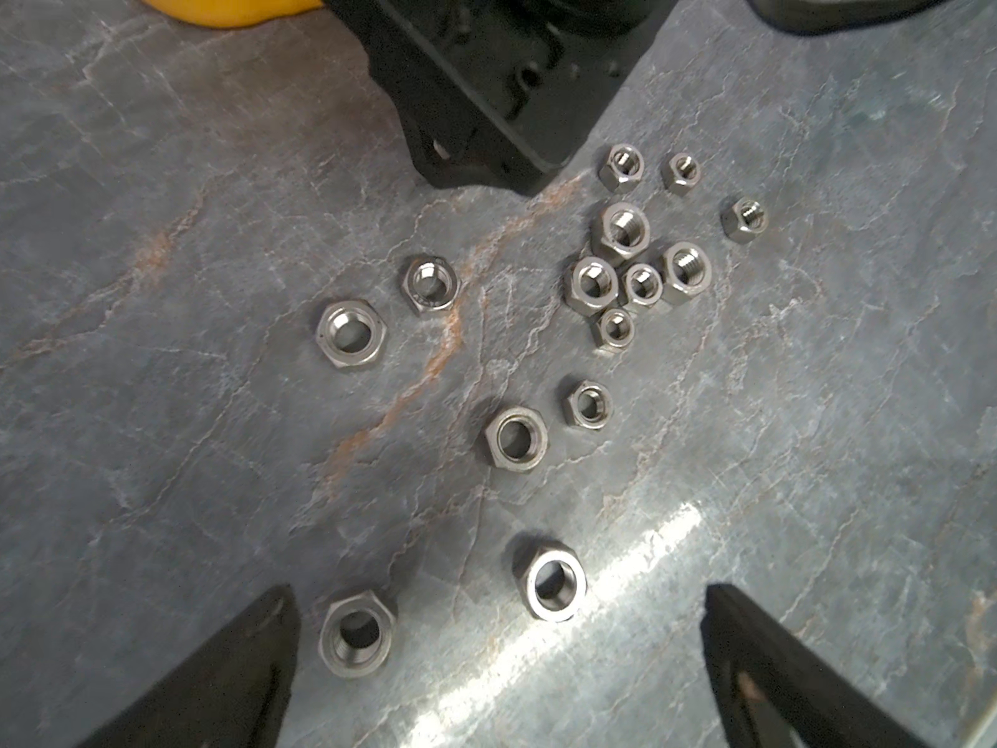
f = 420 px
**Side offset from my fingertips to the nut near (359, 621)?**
Left by 49 millimeters.

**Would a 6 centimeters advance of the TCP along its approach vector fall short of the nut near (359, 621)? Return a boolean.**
False

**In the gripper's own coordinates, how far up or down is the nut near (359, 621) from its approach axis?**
Down by 56 millimeters.

